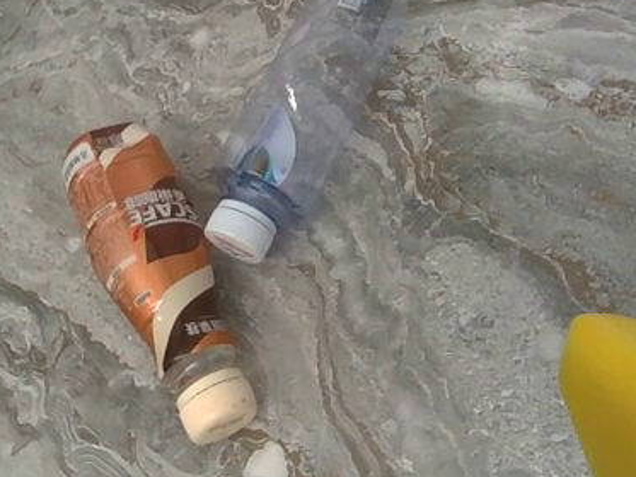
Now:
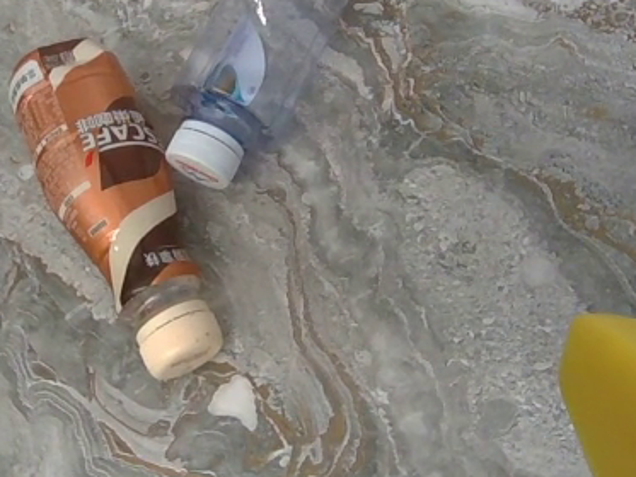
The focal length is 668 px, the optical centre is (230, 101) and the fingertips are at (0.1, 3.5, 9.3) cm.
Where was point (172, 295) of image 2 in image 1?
[209, 363]
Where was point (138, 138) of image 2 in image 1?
[180, 215]
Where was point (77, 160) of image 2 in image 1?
[125, 235]
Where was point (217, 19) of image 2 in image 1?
[252, 105]
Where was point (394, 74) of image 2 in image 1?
[416, 157]
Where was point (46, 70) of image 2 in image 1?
[97, 152]
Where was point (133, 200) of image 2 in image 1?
[175, 273]
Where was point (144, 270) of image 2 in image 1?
[184, 338]
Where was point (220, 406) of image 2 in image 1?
[254, 471]
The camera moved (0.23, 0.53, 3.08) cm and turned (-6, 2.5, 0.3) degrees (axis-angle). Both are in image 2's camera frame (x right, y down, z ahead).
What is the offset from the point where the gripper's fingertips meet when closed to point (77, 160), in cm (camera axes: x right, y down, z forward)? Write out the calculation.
Same point in image 1: (125, 235)
Lens distortion: small
With the camera's turn undone = (125, 235) rotated by (6, -2.5, -0.3) degrees = (97, 165)
Shift in x = 97 - 77 = 20 px
Pixels from centre = 97 - 230 = -133 px
Depth = (focal length * move right - pixels from centre * move ahead) / shift = (668 * 0.23 - (-133) * 3.08) / 20 = (153.64 - (-409.64)) / 20 = 563.28 / 20 = 28.2 cm
Right of the camera = (x - centre x) * depth / focal length = (77 - 230) * 28.2 / 668 = -6.5 cm
Down from the camera = (y - centre y) * depth / focal length = (160 - 101) * 28.2 / 668 = 2.5 cm
From the fingertips = (right, down, depth) - fingertips = (-6.5, 2.5, 28.2) - (0.1, 3.5, 9.3) = (-6.6, -1.0, 18.9) cm
Would closing now pinch that exact spot? no
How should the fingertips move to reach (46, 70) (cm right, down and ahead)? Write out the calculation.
Same point in image 1: (97, 152)
Lens distortion: small
With the camera's turn undone = (97, 152) rotated by (6, -2.5, -0.3) degrees = (67, 83)
Shift in x = 67 - 46 = 21 px
Pixels from centre = 67 - 230 = -163 px
Depth = (focal length * move right - pixels from centre * move ahead) / shift = (668 * 0.23 - (-163) * 3.08) / 21 = (153.64 - (-502.04)) / 21 = 655.68 / 21 = 31.2 cm
Right of the camera = (x - centre x) * depth / focal length = (46 - 230) * 31.2 / 668 = -8.6 cm
Down from the camera = (y - centre y) * depth / focal length = (70 - 101) * 31.2 / 668 = -1.4 cm
From the fingertips = (right, down, depth) - fingertips = (-8.6, -1.4, 31.2) - (0.1, 3.5, 9.3) = (-8.7, -4.9, 21.9) cm
Would closing now pinch that exact spot? no
